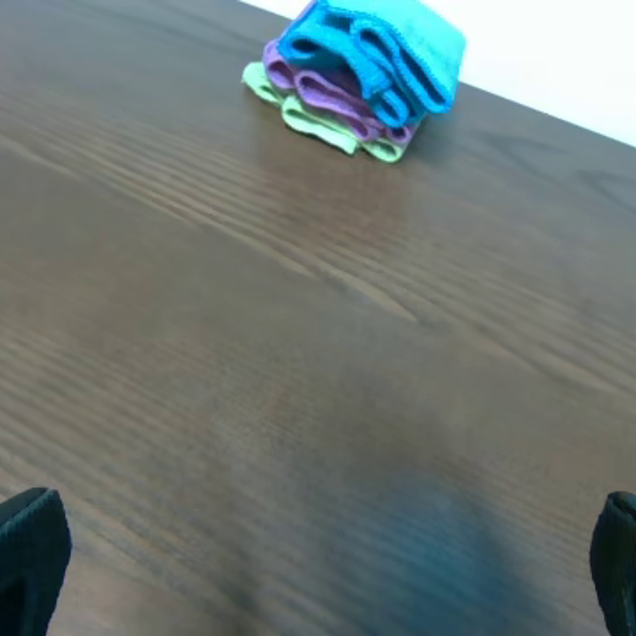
how far is the blue cloth at 375,52 away from the gripper tips
Answer: Around 332 mm to the blue cloth at 375,52.
